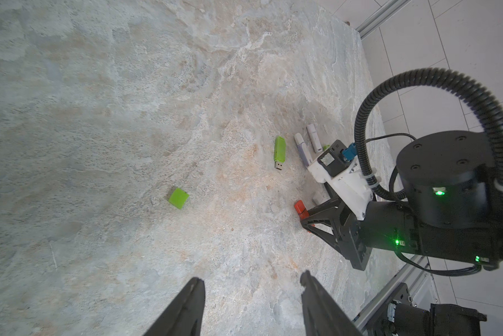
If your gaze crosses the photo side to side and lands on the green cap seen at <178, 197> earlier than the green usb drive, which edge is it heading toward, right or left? Right
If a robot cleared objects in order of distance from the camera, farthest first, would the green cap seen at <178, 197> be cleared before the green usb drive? No
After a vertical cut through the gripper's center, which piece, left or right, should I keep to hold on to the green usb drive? Right
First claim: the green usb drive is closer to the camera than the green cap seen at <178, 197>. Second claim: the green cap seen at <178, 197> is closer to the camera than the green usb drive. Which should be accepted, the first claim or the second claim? The second claim
